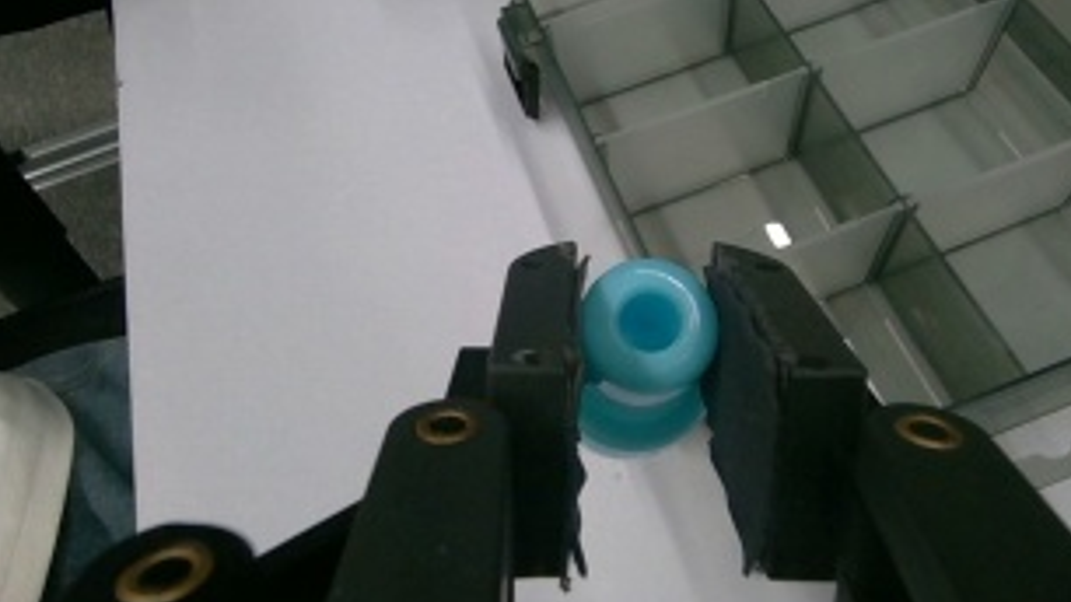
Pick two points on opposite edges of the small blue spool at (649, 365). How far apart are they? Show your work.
Actual span ≈ 2.5 cm
Edge pixels: (649, 260), (649, 449)
Apparent span = 449 - 260 = 189 px
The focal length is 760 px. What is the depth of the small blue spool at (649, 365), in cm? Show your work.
Depth = focal length · actual span / apparent span = 760 · 2.5 / 189 = 10.1 cm
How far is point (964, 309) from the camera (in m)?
0.178
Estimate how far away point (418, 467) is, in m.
0.065
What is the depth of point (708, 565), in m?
0.192
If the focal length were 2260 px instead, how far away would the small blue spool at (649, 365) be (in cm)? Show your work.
Depth = focal length · actual span / apparent span = 2260 · 2.5 / 189 = 29.9 cm
